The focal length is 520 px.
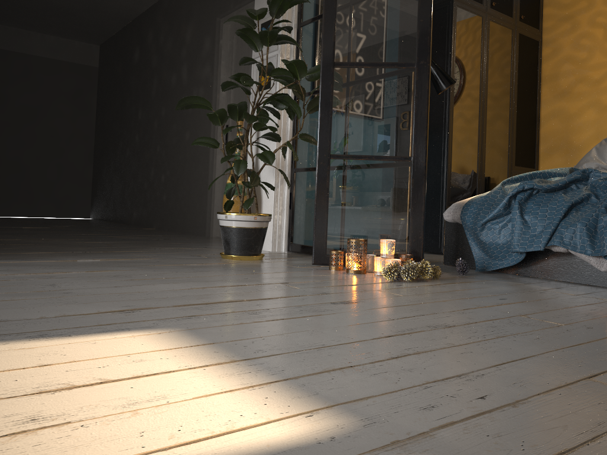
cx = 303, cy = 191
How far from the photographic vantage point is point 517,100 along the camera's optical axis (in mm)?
5037

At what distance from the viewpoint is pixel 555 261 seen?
2922 mm

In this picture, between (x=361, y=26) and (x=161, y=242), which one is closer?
(x=361, y=26)

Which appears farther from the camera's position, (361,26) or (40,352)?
(361,26)

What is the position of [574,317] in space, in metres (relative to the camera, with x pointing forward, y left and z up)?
(1.87, -0.96, -0.45)

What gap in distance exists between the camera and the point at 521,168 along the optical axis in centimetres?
507

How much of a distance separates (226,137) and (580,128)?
3.46m

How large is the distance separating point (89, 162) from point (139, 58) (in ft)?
8.24

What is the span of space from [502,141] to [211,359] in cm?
433

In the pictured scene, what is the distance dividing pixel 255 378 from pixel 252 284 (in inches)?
49.3

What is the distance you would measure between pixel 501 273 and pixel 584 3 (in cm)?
328

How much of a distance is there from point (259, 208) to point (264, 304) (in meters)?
2.37

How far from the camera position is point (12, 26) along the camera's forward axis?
27.1 feet

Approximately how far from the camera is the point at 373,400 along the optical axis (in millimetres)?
963

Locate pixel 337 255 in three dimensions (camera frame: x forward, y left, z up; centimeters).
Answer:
(303, -20, -37)

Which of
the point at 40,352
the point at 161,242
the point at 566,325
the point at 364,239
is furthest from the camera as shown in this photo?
the point at 161,242

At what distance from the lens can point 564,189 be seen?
302 cm

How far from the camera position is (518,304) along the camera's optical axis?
209cm

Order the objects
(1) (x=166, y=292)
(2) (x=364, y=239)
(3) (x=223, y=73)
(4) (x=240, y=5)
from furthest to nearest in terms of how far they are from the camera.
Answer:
(3) (x=223, y=73) > (4) (x=240, y=5) > (2) (x=364, y=239) > (1) (x=166, y=292)

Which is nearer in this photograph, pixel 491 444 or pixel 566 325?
pixel 491 444

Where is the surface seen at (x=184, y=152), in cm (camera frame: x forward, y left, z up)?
(602, 137, 45)

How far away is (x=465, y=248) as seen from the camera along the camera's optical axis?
3.39 meters

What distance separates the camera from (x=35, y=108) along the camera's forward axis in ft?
27.9
